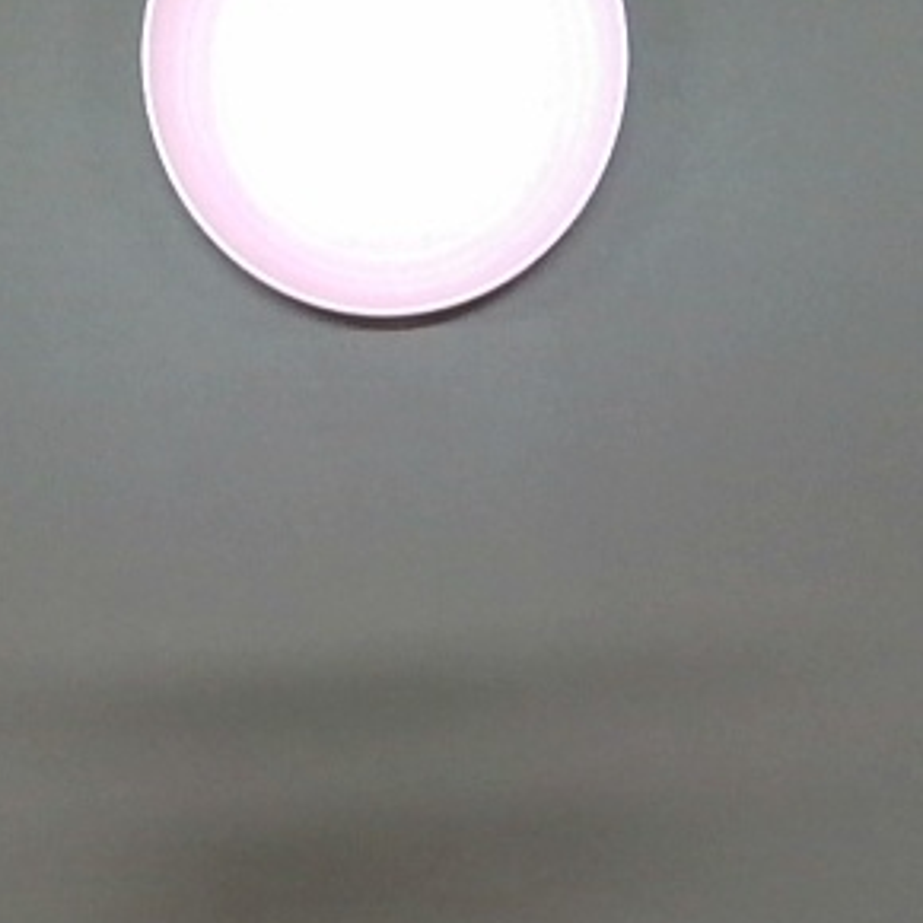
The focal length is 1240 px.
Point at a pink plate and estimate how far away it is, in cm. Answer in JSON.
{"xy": [386, 52], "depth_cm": 51.3}
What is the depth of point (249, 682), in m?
0.57
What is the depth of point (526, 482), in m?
0.55
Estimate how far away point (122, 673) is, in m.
0.57
